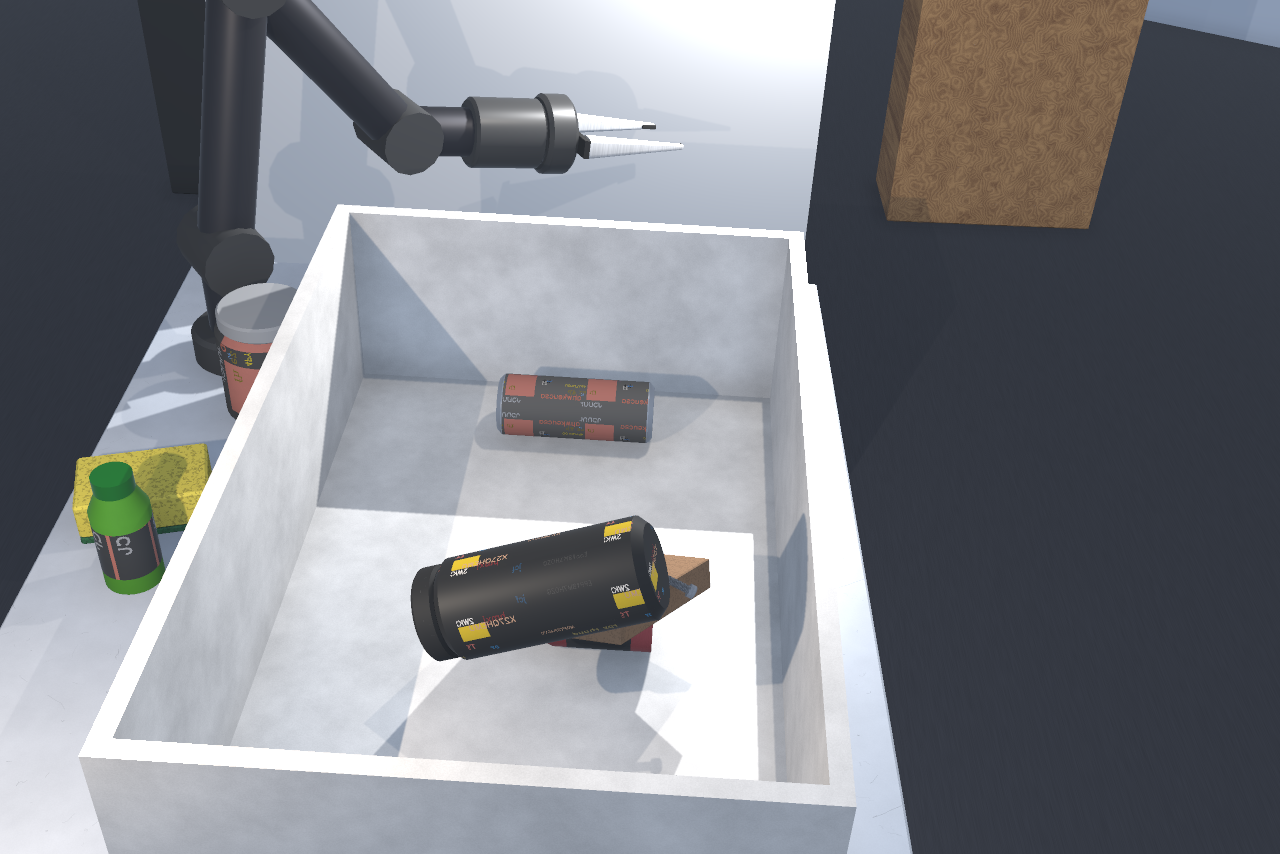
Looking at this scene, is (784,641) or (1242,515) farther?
(1242,515)

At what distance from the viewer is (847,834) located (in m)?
0.723

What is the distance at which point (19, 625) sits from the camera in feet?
3.343

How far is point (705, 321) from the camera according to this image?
1232 millimetres

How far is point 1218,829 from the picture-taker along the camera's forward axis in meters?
1.765

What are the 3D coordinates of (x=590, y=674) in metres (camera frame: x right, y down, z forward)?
(-0.036, 0.178, 0.998)

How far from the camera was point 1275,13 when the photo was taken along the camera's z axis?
388.8cm

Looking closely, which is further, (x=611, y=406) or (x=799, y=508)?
(x=611, y=406)

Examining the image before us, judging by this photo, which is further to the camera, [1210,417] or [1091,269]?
[1091,269]

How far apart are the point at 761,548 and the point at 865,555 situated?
3.521 ft

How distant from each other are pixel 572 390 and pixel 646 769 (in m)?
0.370

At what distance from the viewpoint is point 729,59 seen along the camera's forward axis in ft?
4.943

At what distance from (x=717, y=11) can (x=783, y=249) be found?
1.350 ft

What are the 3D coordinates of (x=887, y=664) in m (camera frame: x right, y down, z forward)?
(0.350, 0.336, 1.970)

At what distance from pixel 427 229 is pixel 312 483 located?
24.1cm

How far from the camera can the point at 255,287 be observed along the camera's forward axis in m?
1.205

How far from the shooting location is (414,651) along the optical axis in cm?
100.9
